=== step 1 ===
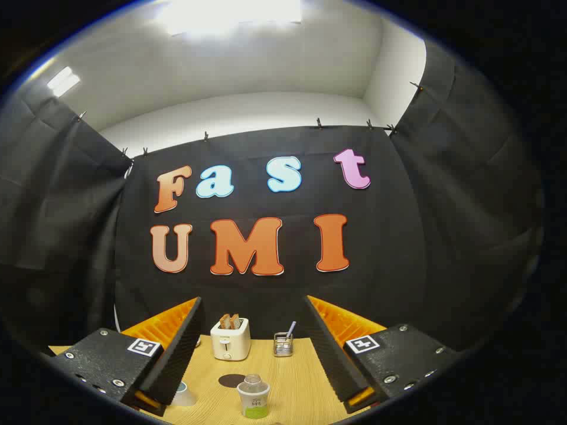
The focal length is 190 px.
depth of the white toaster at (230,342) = 49.2 centimeters.
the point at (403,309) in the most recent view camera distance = 71.8 centimeters.
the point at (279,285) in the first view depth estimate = 80.3 centimeters.
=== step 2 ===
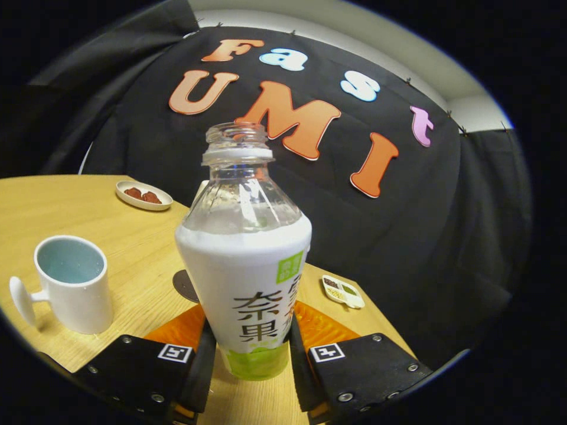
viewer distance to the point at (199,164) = 66.5 centimeters.
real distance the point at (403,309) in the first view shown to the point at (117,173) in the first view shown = 210.1 centimeters.
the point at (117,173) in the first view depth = 104.0 centimeters.
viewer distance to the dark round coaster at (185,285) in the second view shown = 24.0 centimeters.
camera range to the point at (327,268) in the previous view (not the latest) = 82.5 centimeters.
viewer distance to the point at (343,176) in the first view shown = 100.8 centimeters.
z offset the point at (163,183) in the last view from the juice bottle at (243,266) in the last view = 60.1 centimeters.
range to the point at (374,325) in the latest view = 39.2 centimeters.
